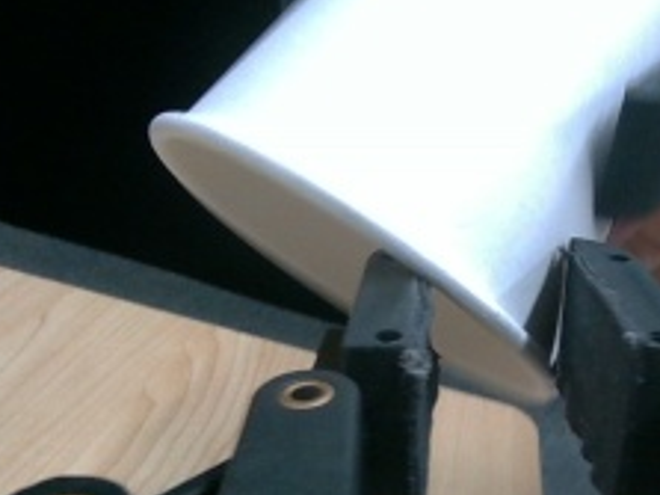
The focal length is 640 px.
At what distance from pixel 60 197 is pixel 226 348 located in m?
1.212

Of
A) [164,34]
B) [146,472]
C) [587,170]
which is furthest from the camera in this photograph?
[164,34]

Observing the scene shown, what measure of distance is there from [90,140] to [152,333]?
1.101m

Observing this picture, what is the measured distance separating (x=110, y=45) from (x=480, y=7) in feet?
4.584

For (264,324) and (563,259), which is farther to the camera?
(264,324)

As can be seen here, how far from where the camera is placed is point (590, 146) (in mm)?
109

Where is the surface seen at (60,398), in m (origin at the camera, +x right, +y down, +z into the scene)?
(-0.155, 0.089, 0.402)

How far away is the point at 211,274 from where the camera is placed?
59.10 inches

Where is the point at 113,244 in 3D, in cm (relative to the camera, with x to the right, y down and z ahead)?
(-48.0, -0.4, 156.0)

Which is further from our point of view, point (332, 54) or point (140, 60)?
point (140, 60)

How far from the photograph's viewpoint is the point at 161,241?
4.958ft

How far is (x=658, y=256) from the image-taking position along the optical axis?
23.6cm

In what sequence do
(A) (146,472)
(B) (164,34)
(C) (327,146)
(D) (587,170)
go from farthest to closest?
(B) (164,34), (A) (146,472), (D) (587,170), (C) (327,146)

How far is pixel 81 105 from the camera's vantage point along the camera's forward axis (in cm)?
144.2

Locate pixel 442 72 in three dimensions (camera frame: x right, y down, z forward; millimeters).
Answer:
(18, -27, 100)

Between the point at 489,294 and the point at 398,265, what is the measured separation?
0.043ft

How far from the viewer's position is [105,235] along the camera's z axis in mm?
1558

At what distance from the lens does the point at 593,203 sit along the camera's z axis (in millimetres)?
108

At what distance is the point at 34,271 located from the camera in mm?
1478

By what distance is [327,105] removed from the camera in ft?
0.294

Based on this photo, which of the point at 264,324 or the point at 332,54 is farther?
the point at 264,324

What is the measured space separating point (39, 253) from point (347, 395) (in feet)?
5.316

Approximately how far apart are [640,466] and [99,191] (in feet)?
5.077
